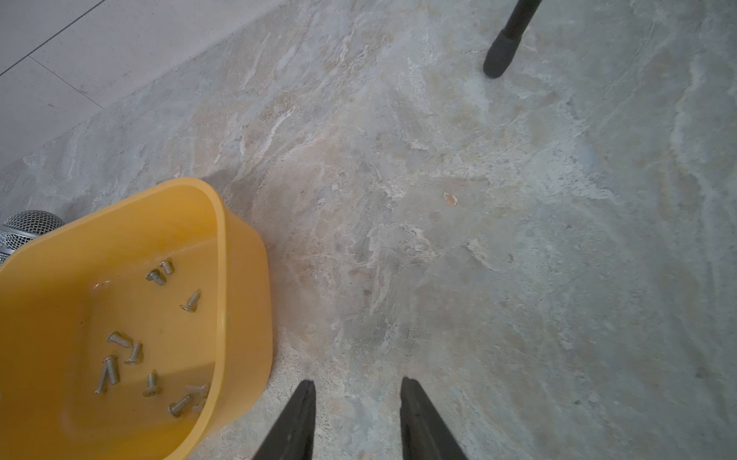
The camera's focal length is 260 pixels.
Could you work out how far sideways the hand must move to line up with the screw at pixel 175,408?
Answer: Left by 142 millimeters.
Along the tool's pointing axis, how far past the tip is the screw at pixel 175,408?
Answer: 62 millimeters.
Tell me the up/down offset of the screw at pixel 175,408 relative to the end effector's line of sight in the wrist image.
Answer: Down by 108 millimeters.
